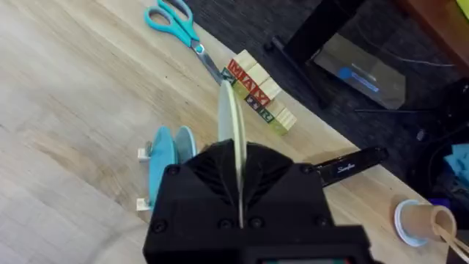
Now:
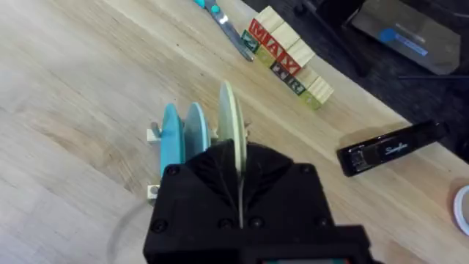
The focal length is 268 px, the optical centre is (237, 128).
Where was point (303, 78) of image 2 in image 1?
[272, 108]
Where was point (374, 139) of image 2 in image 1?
[331, 161]
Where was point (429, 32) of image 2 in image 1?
[379, 72]
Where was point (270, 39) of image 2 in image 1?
[246, 76]
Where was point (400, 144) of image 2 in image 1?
[349, 164]
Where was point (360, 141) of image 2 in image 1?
[319, 162]
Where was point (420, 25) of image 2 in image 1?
[371, 65]
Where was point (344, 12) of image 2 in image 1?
[307, 51]
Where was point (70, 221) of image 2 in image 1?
[63, 232]
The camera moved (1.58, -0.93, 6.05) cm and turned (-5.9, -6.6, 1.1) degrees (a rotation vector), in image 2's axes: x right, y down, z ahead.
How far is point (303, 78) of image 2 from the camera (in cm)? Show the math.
Match in image 1: (272, 108)
Lens distortion: small
Without the rotation = (272, 108) rotated by (5.9, 6.6, -1.1) degrees = (304, 78)
Shift in x = 304 − 303 = 1 px, too small to triangulate
Depth by eye ≈ 37.3 cm
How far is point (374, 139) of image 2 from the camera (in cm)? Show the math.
Match in image 1: (331, 161)
Lens distortion: small
Without the rotation = (331, 161) rotated by (5.9, 6.6, -1.1) degrees = (367, 132)
Shift in x = 367 − 374 = -7 px, too small to triangulate
Depth by eye ≈ 39.8 cm
